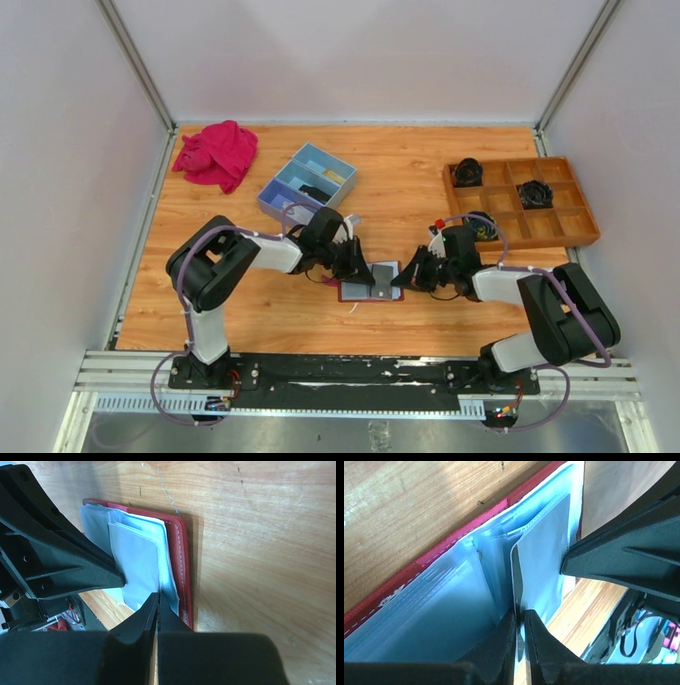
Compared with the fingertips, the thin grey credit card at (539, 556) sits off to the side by 0.009m to the right.
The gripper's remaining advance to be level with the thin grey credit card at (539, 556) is 0.022m.
